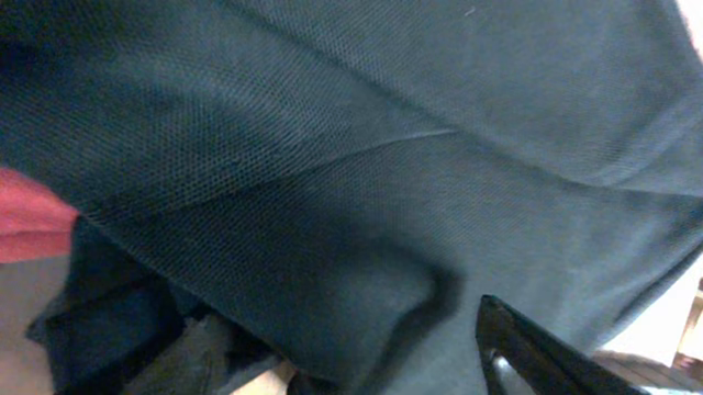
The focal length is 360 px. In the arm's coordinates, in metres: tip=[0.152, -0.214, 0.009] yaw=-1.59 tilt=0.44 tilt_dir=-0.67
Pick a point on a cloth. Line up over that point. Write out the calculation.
Cloth: at (37, 217)
Going straight down, the gripper lands at: (347, 326)
Error right in the image: about -0.068 m
Error up in the image: about 0.032 m
Image right, in the arm's axes = (cos(yaw), sin(yaw)) = (cos(-1.59), sin(-1.59)) = (-0.019, -1.000)
Image up, in the arm's axes = (-sin(yaw), cos(yaw)) = (1.000, -0.019)
Move = error right * image right + error up * image up = -0.068 * (-0.019, -1.000) + 0.032 * (1.000, -0.019) = (0.033, 0.067) m
New position = tip + move = (0.152, -0.214) + (0.033, 0.067) = (0.185, -0.147) m
Distance to move = sqrt(0.033^2 + 0.067^2) = 0.075 m
Lined up before moving (within 0.02 m)? 0.075 >= 0.02, so no
